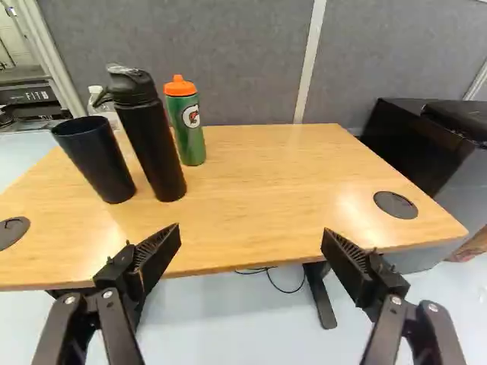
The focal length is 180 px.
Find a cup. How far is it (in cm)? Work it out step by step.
Position in the image: (99, 160)
Opposite edges: (80, 171), (117, 143)
Size in pixels = √((117 − 80)² + (171 − 143)²) = 46 px
Actual size ≈ 8.5 cm
Depth = focal length × actual size ÷ size in pixels = 180 × 8.5 ÷ 46 = 33.3 cm
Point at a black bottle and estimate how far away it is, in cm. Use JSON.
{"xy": [156, 149], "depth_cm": 33.2}
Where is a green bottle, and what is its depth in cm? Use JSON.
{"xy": [188, 133], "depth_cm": 46.2}
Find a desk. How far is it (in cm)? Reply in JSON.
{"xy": [265, 183], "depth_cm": 47.5}
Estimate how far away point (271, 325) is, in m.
0.796
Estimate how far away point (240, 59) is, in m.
0.643
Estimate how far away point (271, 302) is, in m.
0.869
